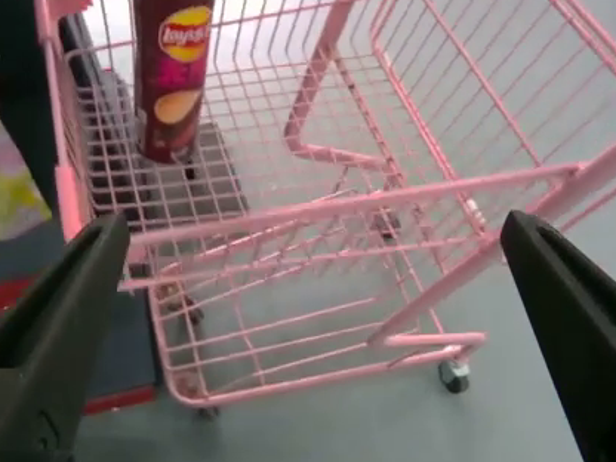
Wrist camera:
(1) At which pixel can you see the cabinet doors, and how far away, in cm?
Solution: The camera can't see the cabinet doors from here.
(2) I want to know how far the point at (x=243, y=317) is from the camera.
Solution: 102.0 cm
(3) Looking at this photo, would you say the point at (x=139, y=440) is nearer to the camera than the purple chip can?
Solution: nope
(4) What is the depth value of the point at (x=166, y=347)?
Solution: 94.6 cm
